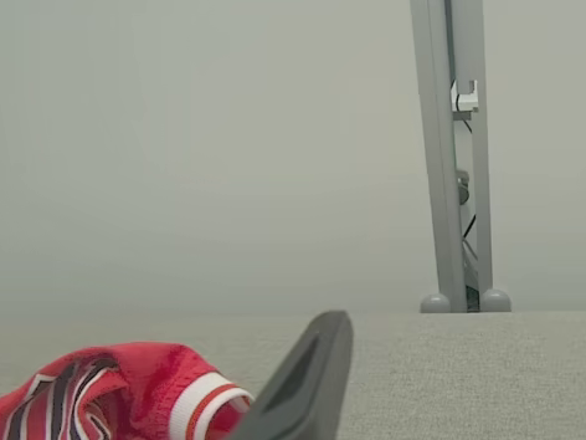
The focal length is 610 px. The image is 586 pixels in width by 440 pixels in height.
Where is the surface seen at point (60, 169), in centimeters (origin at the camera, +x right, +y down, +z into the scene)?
(-26.6, -5.7, 83.5)

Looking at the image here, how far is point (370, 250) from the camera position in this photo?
763mm

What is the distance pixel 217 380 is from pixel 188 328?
0.845 ft

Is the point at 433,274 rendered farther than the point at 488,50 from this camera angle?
Yes

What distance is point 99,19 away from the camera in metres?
0.754

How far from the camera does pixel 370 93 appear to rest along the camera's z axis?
27.42 inches

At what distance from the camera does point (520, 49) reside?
2.077 feet

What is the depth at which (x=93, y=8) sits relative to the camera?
75.1cm

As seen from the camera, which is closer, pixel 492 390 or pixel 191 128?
pixel 492 390

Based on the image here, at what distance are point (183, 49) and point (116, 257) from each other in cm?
28.3

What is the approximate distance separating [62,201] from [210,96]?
23.9cm

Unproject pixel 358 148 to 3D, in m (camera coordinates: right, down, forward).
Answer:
(0.074, -0.082, 0.722)

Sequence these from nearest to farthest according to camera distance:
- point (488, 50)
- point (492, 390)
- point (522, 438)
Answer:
point (522, 438) → point (492, 390) → point (488, 50)

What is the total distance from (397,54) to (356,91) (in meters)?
0.061

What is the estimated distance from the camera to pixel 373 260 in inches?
30.20

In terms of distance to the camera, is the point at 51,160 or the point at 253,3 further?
the point at 51,160

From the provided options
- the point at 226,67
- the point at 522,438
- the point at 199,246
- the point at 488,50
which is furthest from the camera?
the point at 199,246

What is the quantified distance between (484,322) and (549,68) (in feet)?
1.079

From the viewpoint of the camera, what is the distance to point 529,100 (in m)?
0.647

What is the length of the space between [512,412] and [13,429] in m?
0.233

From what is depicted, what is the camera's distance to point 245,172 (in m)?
0.770

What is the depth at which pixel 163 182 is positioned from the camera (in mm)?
804

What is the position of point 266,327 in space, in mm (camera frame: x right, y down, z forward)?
(-21, 84, 497)
